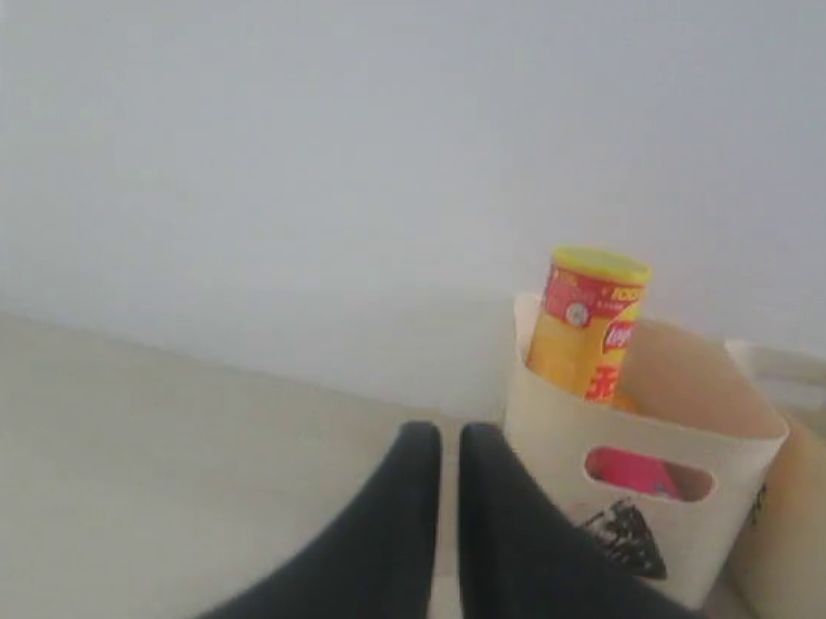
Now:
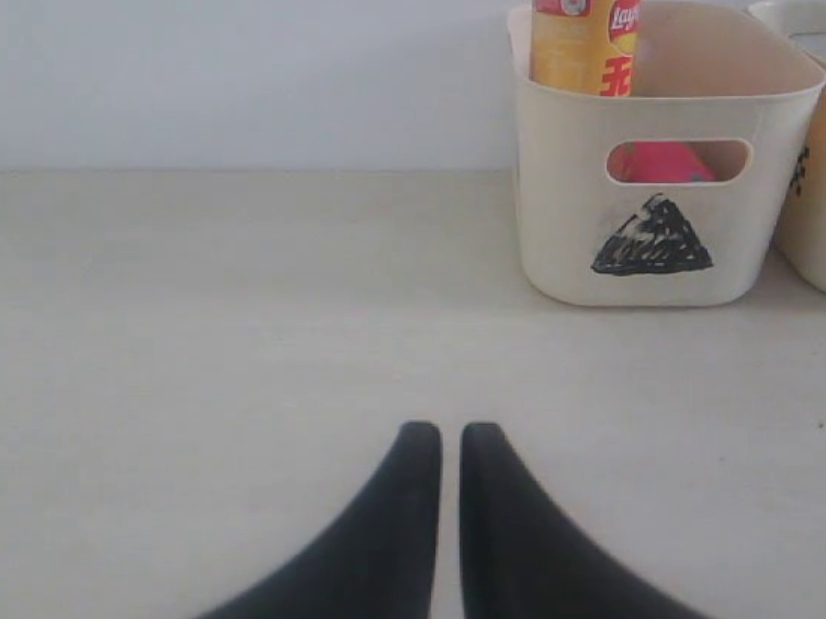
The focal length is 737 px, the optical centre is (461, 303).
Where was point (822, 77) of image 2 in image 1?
[784, 431]
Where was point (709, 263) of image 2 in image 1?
[664, 575]
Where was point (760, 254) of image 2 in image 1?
[713, 578]
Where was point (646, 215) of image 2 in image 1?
[612, 516]
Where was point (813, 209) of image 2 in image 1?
[766, 545]
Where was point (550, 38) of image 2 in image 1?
[550, 336]
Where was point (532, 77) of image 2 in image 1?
[528, 363]
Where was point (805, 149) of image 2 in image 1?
[764, 489]
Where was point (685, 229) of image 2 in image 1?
[646, 537]
